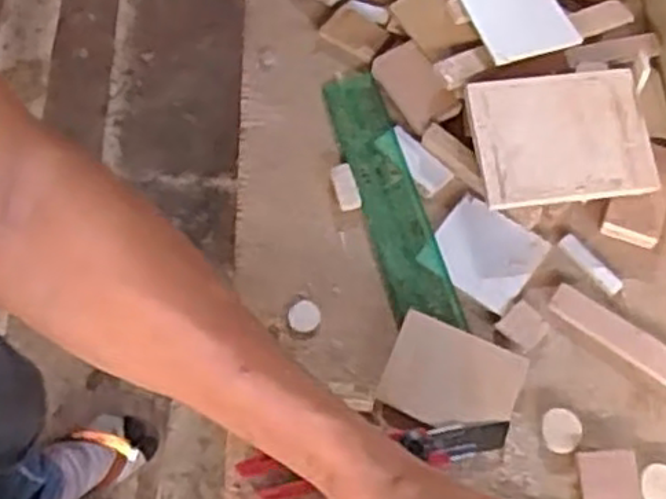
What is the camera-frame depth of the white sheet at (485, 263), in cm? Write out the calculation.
Edges: (439, 225), (528, 283)
True size parallel to the image plane ≈ 7.9 cm
Apparent size = sqrt((528 - 439)^2 + (283 - 225)^2) = 106 px
Focal length ≈ 850 px
Distance from the camera = focal length * true size / apparent size = 850 * 7.9 / 106 = 63.3 cm
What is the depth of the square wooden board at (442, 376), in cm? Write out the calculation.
Edges: (388, 356), (514, 410)
True size parallel to the image plane ≈ 9.4 cm
Apparent size = sqrt((514 - 388)^2 + (410 - 356)^2) = 137 px
Distance from the camera = focal length * true size / apparent size = 850 * 9.4 / 137 = 58.3 cm
